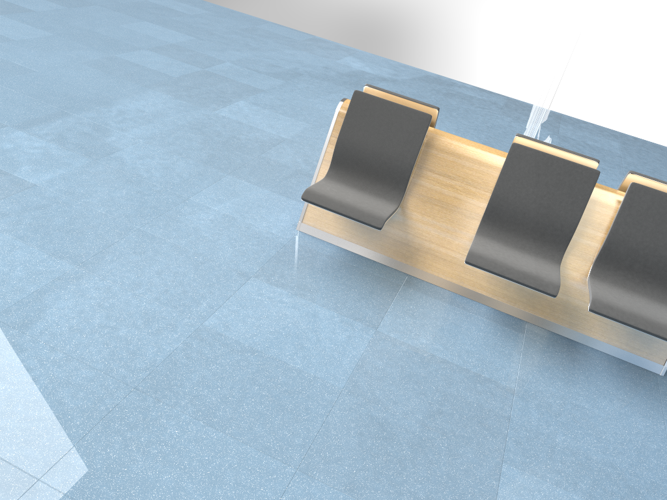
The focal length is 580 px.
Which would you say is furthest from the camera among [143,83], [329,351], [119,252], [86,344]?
[143,83]

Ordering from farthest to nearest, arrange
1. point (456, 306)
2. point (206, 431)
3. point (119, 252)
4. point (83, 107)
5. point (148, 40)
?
point (148, 40) > point (83, 107) > point (456, 306) > point (119, 252) > point (206, 431)

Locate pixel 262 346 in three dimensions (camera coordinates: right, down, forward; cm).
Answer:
(-33, 45, 271)

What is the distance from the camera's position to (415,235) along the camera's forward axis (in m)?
3.48

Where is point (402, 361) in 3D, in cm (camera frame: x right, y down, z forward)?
(34, 54, 283)

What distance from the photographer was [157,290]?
9.48ft

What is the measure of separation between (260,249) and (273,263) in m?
0.15

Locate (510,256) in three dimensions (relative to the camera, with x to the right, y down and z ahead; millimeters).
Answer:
(960, 37, 3137)

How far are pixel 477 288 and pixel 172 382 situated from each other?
73.1 inches

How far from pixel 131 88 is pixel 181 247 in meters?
2.56

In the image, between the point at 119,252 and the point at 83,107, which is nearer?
the point at 119,252

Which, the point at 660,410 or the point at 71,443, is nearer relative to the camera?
the point at 71,443

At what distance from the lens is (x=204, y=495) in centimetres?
201

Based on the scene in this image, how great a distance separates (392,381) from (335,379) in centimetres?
28

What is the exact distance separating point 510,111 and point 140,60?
14.6 ft

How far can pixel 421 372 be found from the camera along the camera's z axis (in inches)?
110

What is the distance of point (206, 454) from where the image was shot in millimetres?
2152

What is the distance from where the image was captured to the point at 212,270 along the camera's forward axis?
3.13 meters

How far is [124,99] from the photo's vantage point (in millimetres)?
4898

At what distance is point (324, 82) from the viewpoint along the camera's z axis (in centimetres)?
664

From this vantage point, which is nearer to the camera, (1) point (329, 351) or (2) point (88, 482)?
(2) point (88, 482)

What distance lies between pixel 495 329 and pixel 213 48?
5.14 m

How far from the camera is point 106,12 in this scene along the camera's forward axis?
7.20m
